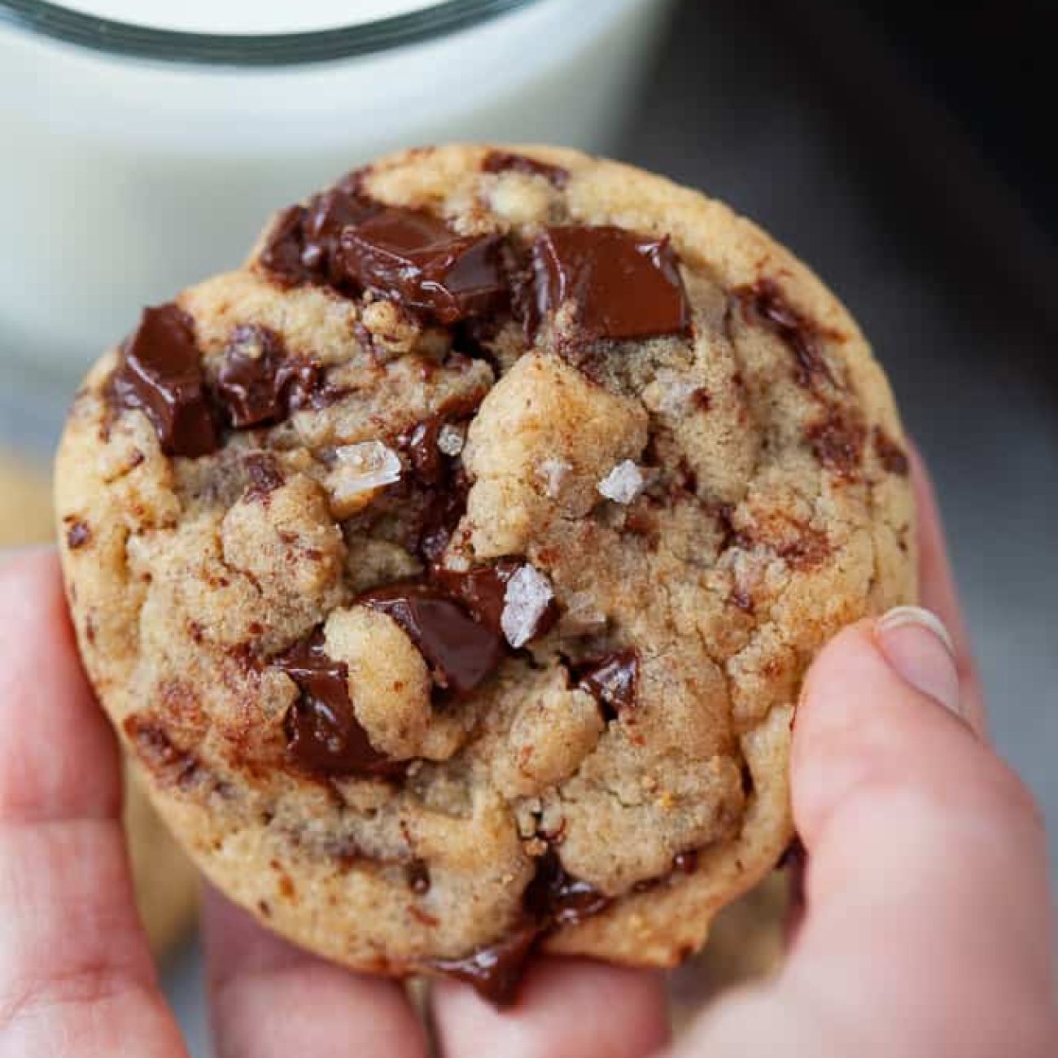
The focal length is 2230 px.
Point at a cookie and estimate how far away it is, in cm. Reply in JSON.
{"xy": [482, 559], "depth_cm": 18.9}
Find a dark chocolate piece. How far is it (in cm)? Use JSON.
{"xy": [521, 942], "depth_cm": 19.9}
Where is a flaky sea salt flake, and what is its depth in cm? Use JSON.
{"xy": [525, 605], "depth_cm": 18.7}
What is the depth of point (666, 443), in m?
0.192
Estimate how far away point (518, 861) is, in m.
0.195
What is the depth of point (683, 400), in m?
0.190
